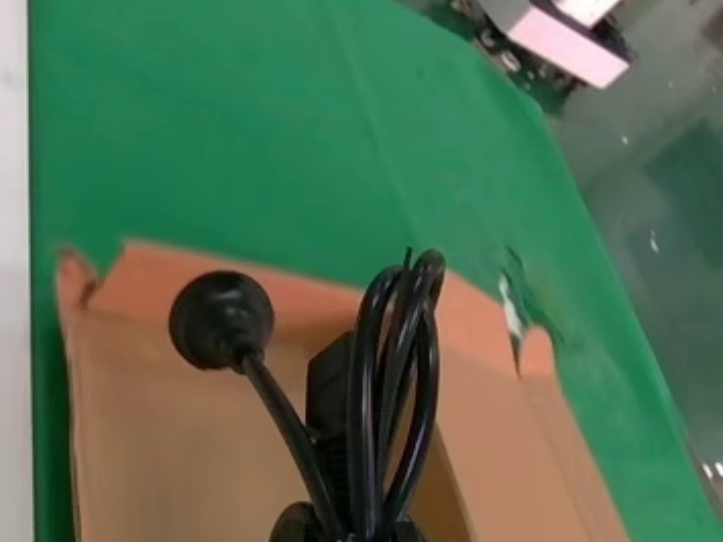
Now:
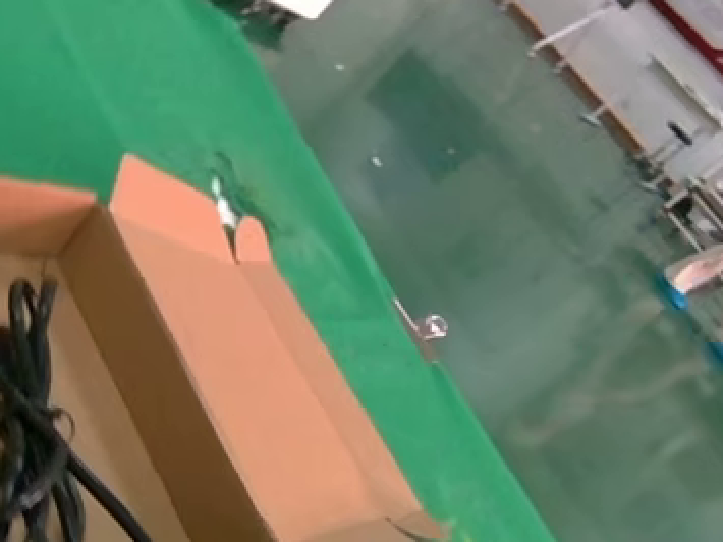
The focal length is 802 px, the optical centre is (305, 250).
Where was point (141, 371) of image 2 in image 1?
[415, 504]
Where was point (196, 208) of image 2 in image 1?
[486, 318]
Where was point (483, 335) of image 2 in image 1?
out of view
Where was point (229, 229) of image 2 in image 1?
[514, 338]
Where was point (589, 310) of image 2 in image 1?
out of view
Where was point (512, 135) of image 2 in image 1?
out of view
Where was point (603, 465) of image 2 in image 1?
out of view
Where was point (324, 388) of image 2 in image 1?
[603, 541]
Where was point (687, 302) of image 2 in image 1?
out of view
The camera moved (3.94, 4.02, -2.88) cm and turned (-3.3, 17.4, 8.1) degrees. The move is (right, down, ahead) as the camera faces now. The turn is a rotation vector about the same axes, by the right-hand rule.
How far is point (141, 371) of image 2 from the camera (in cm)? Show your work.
Same point in image 1: (415, 504)
Lens distortion: small
Corrected for the turn = (415, 504) rotated by (3.3, -17.4, -8.1) degrees = (202, 453)
Shift in y = 453 - 371 = 82 px
Pixels from centre = 453 - 250 = 203 px
Depth = (focal length × move down - pixels from centre × move ahead) / shift = (802 × 4.02 - 203 × (-2.88)) / 82 = (3224.04 - (-584.64)) / 82 = 3808.68 / 82 = 46.4 cm
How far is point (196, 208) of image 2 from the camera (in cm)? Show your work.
Same point in image 1: (486, 318)
Lens distortion: small
Corrected for the turn = (486, 318) rotated by (3.3, -17.4, -8.1) degrees = (244, 262)
Shift in y = 262 - 208 = 54 px
Pixels from centre = 262 - 250 = 12 px
Depth = (focal length × move down - pixels from centre × move ahead) / shift = (802 × 4.02 - 12 × (-2.88)) / 54 = (3224.04 - (-34.56)) / 54 = 3258.6 / 54 = 60.3 cm
